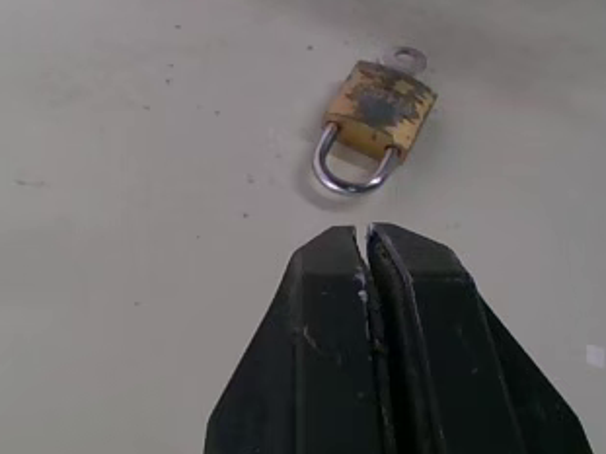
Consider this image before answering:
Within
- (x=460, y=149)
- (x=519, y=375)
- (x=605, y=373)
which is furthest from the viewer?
(x=460, y=149)

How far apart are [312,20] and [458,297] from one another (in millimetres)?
156

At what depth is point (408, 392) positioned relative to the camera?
6.8 cm

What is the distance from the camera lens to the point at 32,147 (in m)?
0.178

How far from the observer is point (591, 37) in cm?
22.9

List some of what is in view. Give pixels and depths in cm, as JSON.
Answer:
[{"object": "brass padlock", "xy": [371, 121], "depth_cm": 19.1}]

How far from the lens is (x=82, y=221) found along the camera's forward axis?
16.9 cm

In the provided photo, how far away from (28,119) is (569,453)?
0.504 feet

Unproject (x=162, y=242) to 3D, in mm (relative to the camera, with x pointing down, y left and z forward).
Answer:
(3, 31, 170)

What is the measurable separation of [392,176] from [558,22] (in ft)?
0.278

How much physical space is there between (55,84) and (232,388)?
142 millimetres

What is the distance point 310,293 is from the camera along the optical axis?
77 millimetres

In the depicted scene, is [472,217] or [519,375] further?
[472,217]

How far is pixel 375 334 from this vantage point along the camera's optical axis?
0.075 metres

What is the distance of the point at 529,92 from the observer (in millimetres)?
213

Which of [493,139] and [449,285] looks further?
[493,139]

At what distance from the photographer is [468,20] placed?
0.742ft

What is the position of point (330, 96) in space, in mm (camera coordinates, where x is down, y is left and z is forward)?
(-35, -7, 202)
